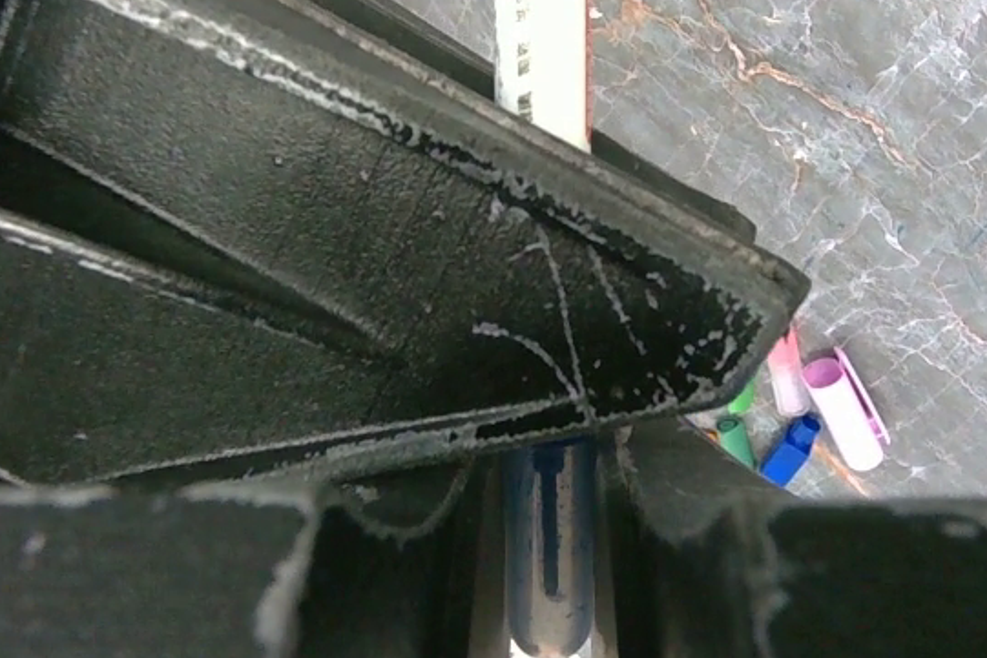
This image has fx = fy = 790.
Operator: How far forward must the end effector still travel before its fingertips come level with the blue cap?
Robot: Close to 5.2 centimeters.
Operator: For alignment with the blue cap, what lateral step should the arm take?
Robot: Best guess: 9.4 centimeters to the right.
